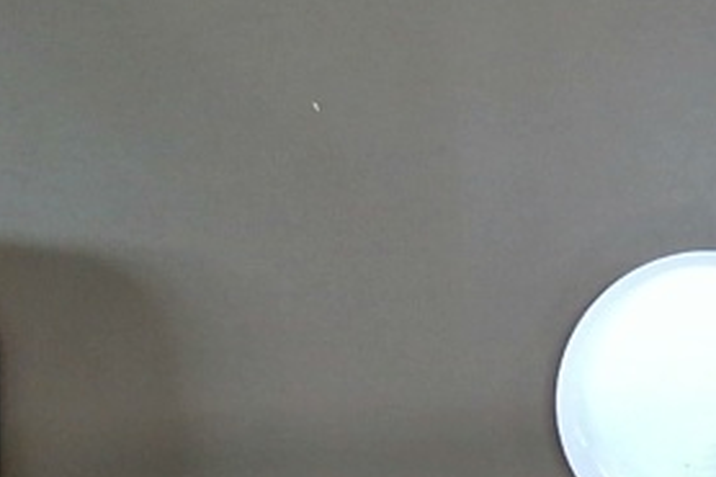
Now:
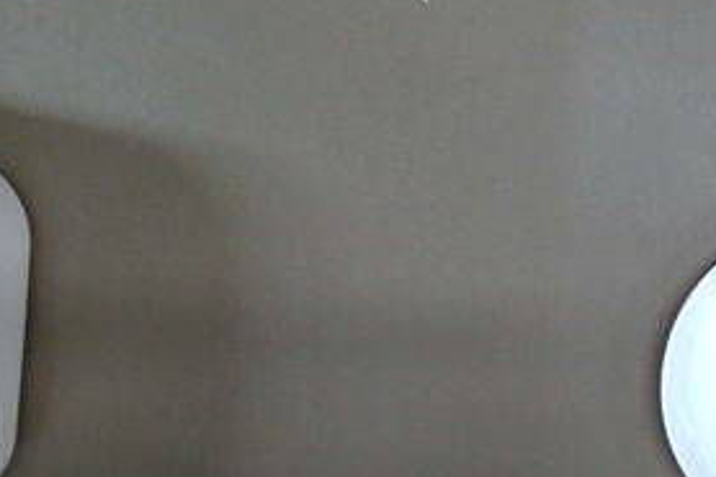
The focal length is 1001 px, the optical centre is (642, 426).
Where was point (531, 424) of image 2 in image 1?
[450, 465]
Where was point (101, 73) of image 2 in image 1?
[45, 201]
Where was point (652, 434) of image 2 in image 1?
[559, 466]
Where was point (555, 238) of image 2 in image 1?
[451, 299]
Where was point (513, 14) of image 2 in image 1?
[393, 110]
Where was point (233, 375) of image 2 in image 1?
[181, 451]
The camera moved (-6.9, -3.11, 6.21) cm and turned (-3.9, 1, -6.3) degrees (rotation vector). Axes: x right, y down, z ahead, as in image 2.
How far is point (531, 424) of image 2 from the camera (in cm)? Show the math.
In image 1: (450, 465)
Lens distortion: small
Without the rotation = (450, 465) rotated by (3.9, -1, 6.3) degrees = (432, 375)
Shift in x = 432 - 531 = -99 px
Pixels from centre = 432 - 642 = -210 px
Depth = (focal length * move right - pixels from centre * move ahead) / shift = (1001 * (-6.9) - (-210) * 6.21) / (-99) = (-6906.9 - (-1304.1)) / (-99) = -5602.8 / (-99) = 56.6 cm
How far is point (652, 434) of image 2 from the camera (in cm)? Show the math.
In image 1: (559, 466)
Lens distortion: small
Without the rotation = (559, 466) rotated by (3.9, -1, 6.3) degrees = (541, 388)
Shift in x = 541 - 652 = -111 px
Pixels from centre = 541 - 642 = -101 px
Depth = (focal length * move right - pixels from centre * move ahead) / shift = (1001 * (-6.9) - (-101) * 6.21) / (-111) = (-6906.9 - (-627.21)) / (-111) = -6279.69 / (-111) = 56.6 cm
